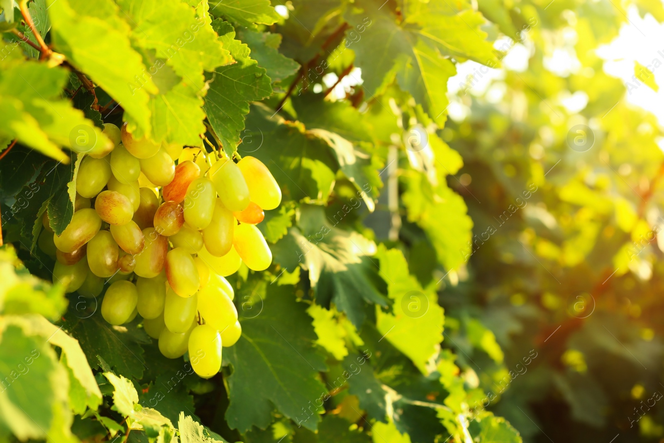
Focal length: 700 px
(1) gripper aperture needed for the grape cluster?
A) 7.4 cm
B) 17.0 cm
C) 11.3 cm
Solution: C)
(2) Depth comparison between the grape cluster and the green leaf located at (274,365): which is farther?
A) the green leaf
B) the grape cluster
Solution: A)
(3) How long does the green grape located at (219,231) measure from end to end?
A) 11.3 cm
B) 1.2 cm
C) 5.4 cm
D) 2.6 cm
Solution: D)
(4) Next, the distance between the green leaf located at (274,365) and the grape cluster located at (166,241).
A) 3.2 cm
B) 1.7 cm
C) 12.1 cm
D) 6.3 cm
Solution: C)
